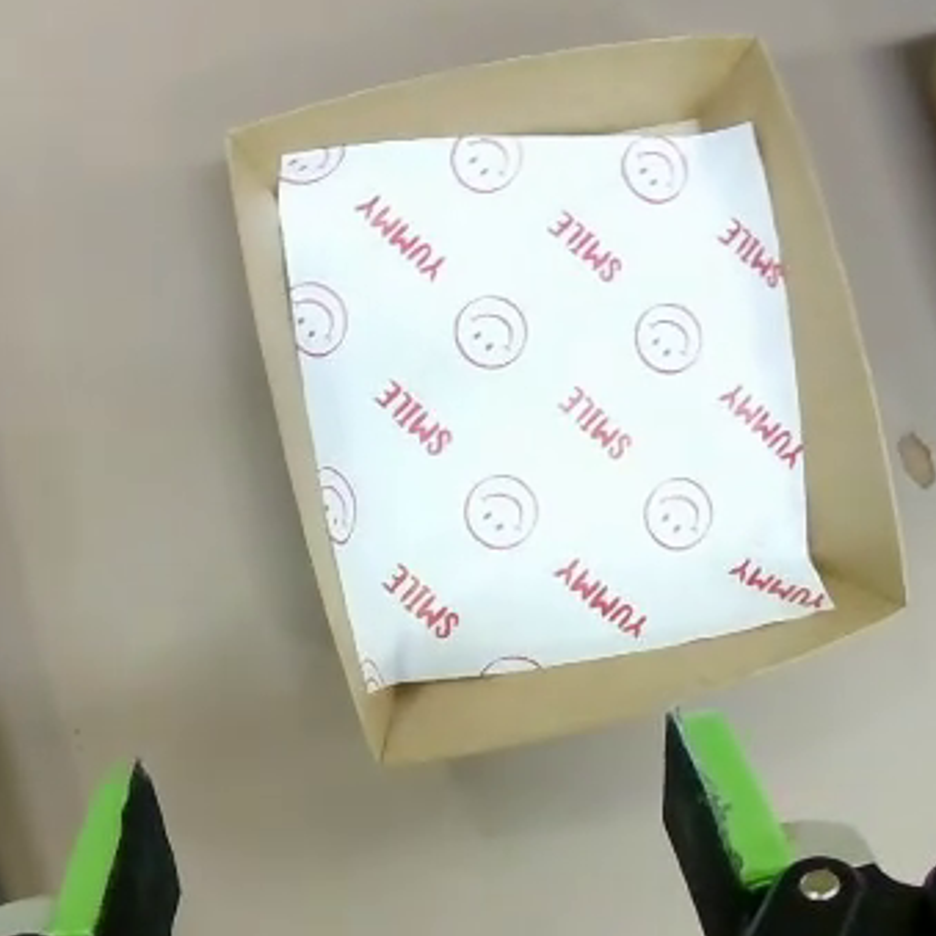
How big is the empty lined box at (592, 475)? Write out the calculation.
Physical span: about 15.4 cm
Opposite edges: (496, 65), (648, 713)
Span in pixels = sqrt((648 - 496)^2 + (713 - 65)^2) = 666 px
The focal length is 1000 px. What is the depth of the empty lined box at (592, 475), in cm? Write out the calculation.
Depth = focal length * physical span / span in pixels = 1000 * 15.4 / 666 = 23.1 cm
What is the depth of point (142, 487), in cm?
23.7
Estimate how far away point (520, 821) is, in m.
0.238
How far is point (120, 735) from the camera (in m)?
0.234
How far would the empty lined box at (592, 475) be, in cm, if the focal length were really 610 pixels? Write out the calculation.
Depth = focal length * physical span / span in pixels = 610 * 15.4 / 666 = 14.1 cm
